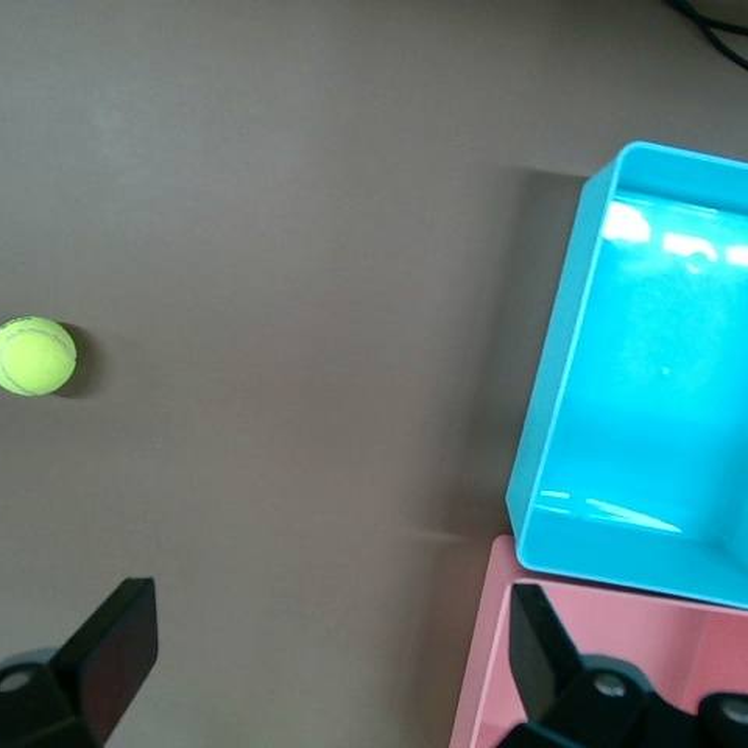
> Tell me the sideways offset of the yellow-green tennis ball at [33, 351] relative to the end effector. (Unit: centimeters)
left by 27.2
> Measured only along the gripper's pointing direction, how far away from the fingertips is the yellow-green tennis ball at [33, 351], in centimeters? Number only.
34.4
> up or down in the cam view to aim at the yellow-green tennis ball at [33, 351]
up
